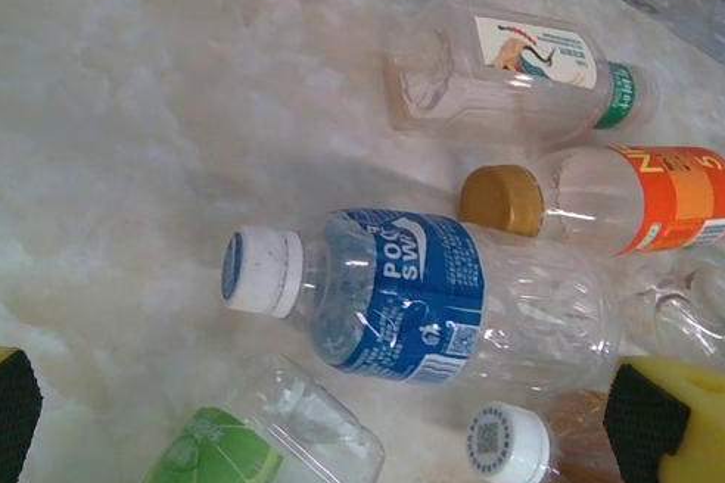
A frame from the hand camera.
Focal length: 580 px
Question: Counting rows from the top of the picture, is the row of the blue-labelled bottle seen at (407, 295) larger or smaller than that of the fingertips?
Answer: The row number is smaller for the blue-labelled bottle seen at (407, 295).

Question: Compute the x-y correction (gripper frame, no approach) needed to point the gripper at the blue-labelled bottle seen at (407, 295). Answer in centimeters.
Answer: It's 3.0cm to the right and 5.4cm down in the gripper's frame.

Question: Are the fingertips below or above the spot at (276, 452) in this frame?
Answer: In the frame, the fingertips are above the spot at (276, 452).

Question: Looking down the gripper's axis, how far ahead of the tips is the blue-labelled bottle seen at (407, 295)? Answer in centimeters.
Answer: About 9.0cm along the axis.

